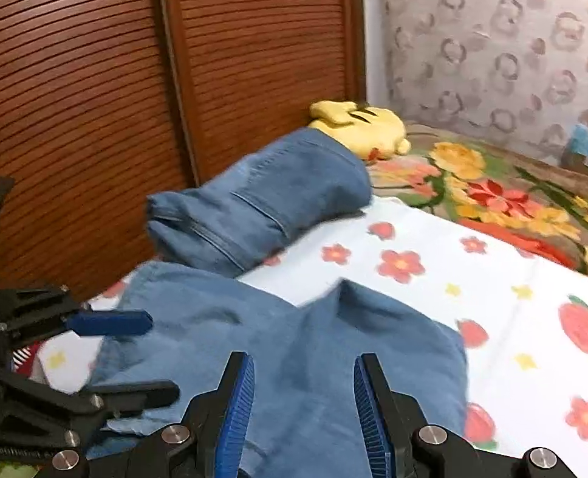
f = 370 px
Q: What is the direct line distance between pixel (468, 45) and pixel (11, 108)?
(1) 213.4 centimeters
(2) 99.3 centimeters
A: (1) 213.4 centimeters
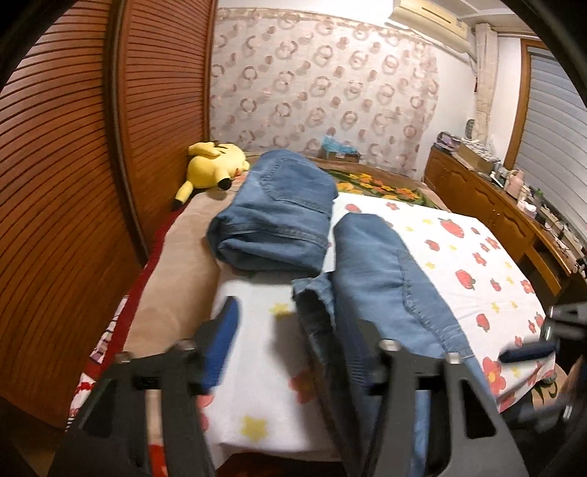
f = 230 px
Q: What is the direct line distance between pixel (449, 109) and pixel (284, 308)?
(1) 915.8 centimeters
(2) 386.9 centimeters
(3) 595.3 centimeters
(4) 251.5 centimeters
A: (4) 251.5 centimeters
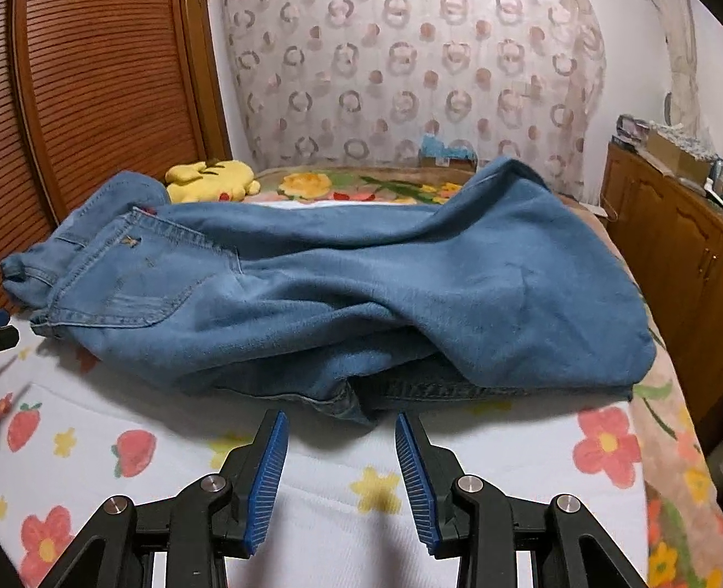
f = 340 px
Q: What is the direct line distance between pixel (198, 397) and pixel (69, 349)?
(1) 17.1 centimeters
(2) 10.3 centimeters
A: (1) 17.1 centimeters
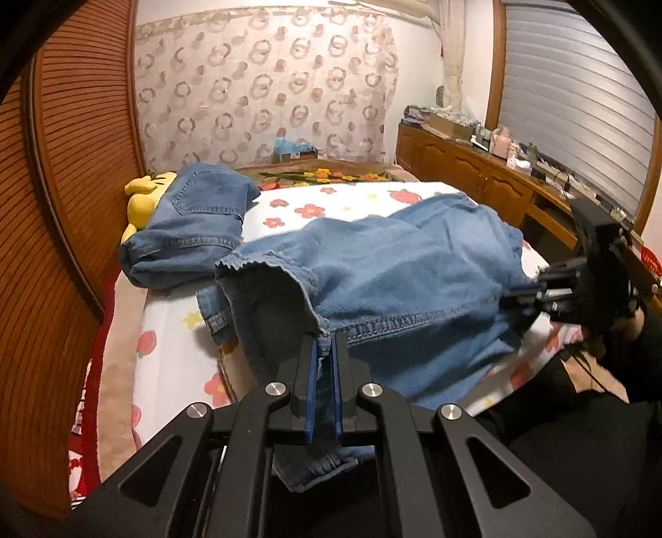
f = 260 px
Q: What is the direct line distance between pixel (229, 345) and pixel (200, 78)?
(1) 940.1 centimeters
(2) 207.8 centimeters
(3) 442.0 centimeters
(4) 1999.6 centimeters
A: (2) 207.8 centimeters
